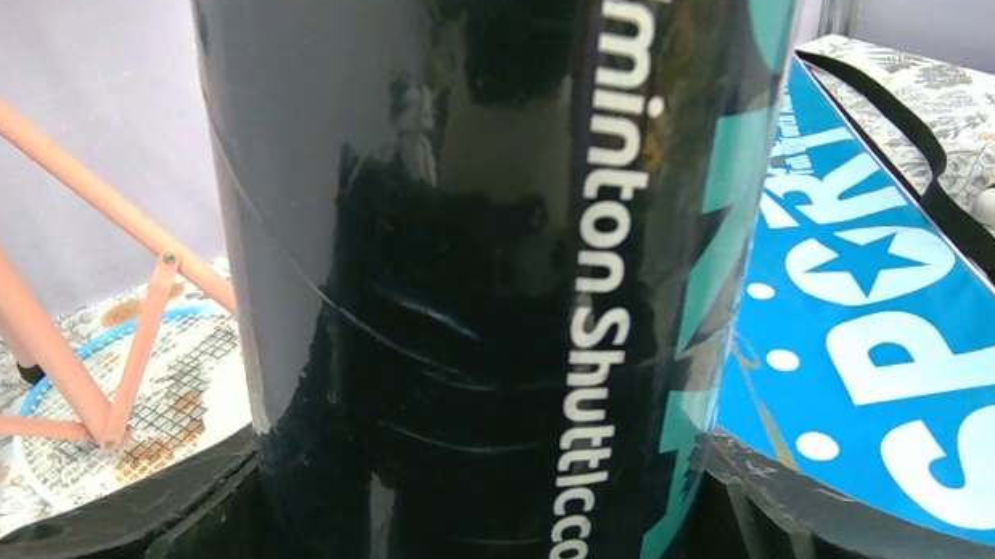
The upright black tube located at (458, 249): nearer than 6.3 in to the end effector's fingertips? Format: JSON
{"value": true}
